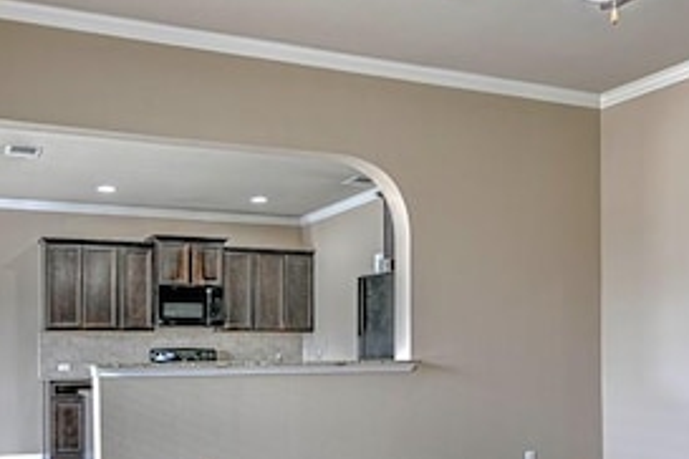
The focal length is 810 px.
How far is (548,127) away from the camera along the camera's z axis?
5827 mm

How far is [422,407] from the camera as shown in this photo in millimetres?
5100

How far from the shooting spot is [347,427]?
4.87m

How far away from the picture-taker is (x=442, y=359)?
5.21 meters

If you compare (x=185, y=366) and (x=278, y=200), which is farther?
(x=278, y=200)

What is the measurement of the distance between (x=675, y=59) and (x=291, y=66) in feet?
7.59

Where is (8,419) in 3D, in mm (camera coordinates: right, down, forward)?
(-3414, 1930, 7842)

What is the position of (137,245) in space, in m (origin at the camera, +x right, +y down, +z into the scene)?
(-2.17, 0.19, 8.44)

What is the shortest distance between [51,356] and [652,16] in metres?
6.27

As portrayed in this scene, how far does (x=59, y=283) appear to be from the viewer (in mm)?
7998

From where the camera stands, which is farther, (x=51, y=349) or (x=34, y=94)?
(x=51, y=349)

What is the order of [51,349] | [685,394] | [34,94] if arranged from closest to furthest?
[34,94], [685,394], [51,349]

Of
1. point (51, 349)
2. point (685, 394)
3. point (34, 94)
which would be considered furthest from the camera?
point (51, 349)

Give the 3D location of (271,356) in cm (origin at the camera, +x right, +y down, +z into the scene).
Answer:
(-87, 151, 942)

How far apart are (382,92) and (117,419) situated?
2561mm

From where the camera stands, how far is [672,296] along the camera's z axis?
17.4 ft

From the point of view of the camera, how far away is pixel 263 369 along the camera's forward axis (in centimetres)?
470

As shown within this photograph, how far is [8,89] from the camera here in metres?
4.18

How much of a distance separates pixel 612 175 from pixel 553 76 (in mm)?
840

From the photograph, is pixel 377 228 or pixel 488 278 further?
pixel 377 228

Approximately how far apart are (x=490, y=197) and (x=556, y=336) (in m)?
1.05

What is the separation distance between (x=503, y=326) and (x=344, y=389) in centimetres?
122

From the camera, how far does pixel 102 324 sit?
26.7ft
